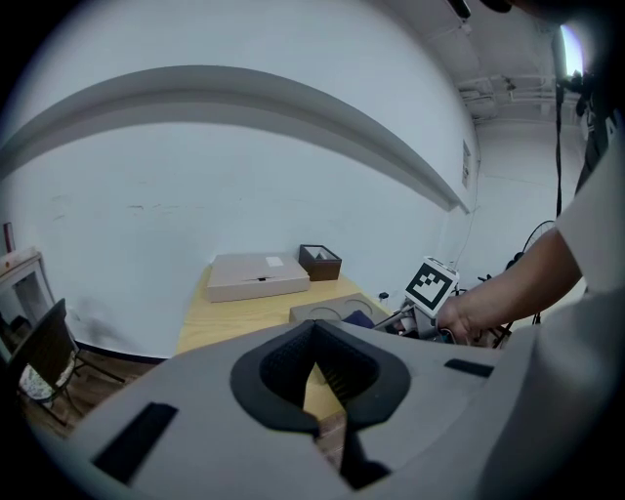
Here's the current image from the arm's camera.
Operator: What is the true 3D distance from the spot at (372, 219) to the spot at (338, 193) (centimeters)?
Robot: Looks like 29.7 centimeters.
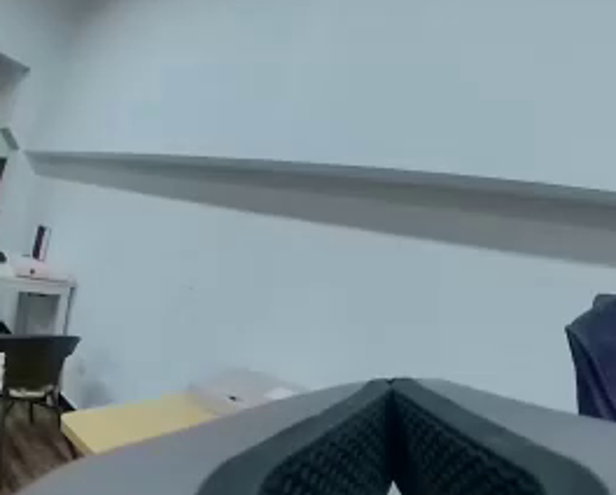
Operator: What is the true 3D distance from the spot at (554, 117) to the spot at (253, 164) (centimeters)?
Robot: Looks like 90.8 centimeters.
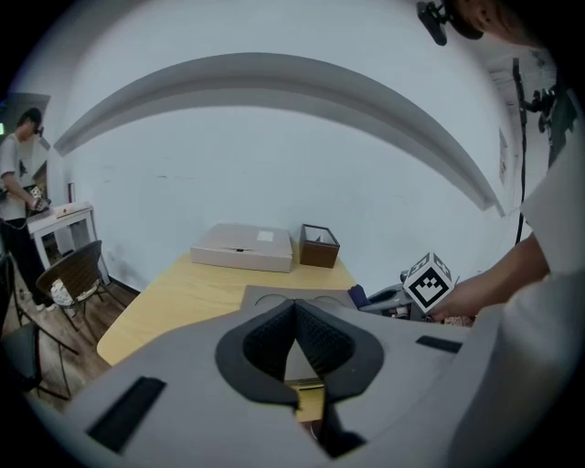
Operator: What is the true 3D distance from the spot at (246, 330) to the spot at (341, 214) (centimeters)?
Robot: Looks like 63.0 centimeters.
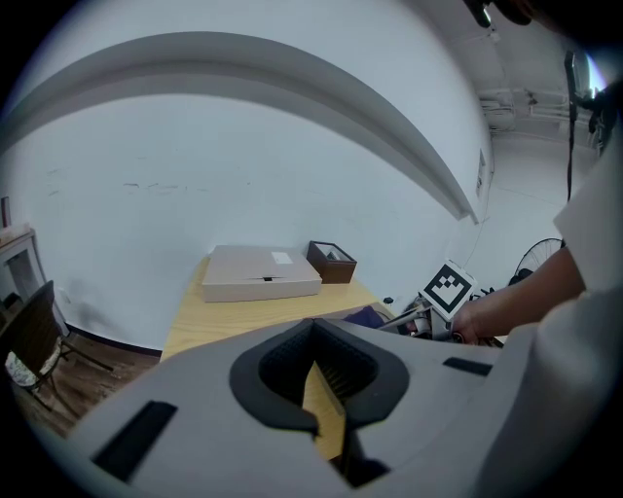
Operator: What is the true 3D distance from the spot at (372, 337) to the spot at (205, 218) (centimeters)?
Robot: Looks like 58.2 centimeters.
